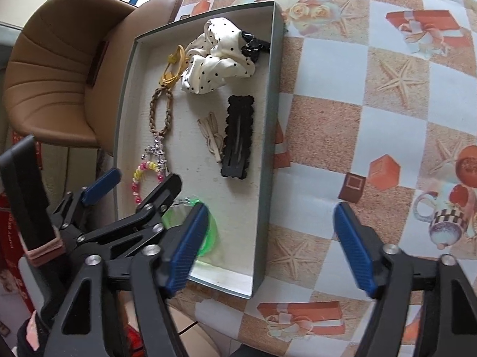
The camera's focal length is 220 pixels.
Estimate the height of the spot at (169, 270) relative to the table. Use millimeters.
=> 146 millimeters
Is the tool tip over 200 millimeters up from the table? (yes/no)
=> no
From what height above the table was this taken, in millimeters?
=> 199 millimeters
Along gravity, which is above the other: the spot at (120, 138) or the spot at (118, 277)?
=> the spot at (118, 277)
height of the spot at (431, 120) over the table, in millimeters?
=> 0 millimeters
